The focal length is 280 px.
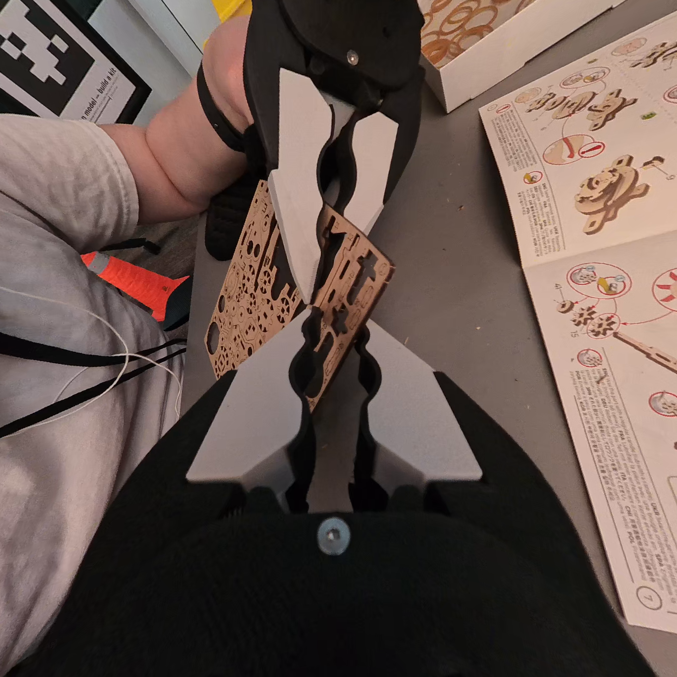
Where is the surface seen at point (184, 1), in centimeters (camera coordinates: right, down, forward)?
(-96.8, -211.8, 178.6)

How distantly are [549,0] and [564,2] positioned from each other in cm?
1.1

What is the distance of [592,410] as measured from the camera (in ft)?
0.415

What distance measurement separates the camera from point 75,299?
0.848 ft

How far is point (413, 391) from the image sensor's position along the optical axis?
8.6 cm

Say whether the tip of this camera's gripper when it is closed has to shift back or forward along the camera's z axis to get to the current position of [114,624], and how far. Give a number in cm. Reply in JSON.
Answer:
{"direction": "back", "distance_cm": 11.2}

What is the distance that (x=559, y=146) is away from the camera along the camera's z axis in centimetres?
16.2

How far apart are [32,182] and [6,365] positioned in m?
0.162

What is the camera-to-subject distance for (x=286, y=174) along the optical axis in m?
0.131

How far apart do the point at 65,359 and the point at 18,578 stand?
0.151 metres

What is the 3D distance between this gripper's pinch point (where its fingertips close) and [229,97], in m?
0.156

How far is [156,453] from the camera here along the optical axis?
0.225ft

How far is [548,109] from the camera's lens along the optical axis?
18.0cm

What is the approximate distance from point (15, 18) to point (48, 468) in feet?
2.597

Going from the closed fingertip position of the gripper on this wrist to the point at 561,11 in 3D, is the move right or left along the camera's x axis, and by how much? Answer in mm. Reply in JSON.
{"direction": "right", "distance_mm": 149}

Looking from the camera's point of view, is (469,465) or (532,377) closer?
(469,465)

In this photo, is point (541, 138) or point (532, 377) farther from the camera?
point (541, 138)

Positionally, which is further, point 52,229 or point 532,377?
point 52,229

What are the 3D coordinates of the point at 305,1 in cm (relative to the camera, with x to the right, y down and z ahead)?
(-1.4, -14.1, 11.9)

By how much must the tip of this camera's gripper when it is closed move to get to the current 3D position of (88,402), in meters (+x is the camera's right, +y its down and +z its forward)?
(-0.213, 0.068, 0.091)

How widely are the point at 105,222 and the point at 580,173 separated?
403 mm

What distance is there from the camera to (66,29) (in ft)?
1.791

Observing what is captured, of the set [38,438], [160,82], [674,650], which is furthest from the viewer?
[160,82]

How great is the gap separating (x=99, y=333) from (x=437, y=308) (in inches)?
11.90

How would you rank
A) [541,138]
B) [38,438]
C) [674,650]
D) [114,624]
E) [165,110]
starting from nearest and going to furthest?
[114,624], [674,650], [541,138], [38,438], [165,110]

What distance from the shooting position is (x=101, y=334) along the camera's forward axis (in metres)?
0.271

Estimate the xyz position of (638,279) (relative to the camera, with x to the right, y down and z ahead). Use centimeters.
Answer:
(14.1, -2.8, 13.3)
